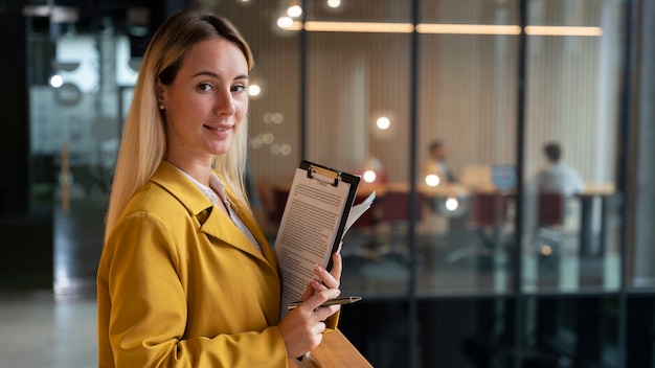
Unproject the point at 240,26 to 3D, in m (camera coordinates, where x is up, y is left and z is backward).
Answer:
(1.31, 0.73, -6.76)

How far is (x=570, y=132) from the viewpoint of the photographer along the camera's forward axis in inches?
286

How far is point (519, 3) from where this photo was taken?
7074 mm

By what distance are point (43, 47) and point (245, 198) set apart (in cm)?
618

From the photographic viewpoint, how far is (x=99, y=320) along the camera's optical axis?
5.64 feet

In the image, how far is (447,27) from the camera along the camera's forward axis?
277 inches

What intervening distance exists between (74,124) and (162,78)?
248 inches

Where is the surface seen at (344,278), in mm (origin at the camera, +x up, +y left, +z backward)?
(-830, -151, -7105)

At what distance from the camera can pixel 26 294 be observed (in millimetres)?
7594

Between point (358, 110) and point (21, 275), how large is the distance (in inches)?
145

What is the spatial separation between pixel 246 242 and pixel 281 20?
5.29 m

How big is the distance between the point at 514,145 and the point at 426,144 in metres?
0.79

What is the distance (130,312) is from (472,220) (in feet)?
19.4

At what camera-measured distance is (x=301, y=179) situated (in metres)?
1.86

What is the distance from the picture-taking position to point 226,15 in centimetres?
679

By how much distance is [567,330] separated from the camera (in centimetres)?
743

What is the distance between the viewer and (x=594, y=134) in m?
7.31

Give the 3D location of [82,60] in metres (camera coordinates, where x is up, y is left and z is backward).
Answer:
(1.18, 2.33, -7.69)
